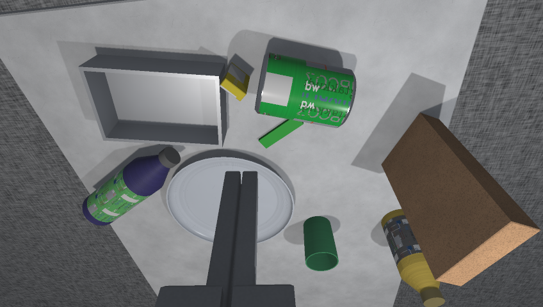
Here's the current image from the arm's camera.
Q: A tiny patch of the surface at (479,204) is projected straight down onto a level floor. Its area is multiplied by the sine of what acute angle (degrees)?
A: 0
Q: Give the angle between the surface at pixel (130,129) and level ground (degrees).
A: 90
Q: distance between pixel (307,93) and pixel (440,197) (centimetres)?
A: 19.6
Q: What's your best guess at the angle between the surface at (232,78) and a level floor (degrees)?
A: 89
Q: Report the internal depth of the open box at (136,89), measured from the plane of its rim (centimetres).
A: 4.1
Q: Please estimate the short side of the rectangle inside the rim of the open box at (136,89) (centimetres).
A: 9.4
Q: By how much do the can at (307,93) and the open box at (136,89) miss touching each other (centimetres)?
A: 4.3
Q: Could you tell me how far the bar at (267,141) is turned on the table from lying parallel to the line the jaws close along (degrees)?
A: 40
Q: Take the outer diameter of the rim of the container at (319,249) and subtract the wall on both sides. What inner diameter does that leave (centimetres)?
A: 5.3
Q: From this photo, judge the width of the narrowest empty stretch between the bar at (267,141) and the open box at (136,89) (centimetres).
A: 5.0
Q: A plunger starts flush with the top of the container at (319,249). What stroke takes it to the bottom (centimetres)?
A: 7.8
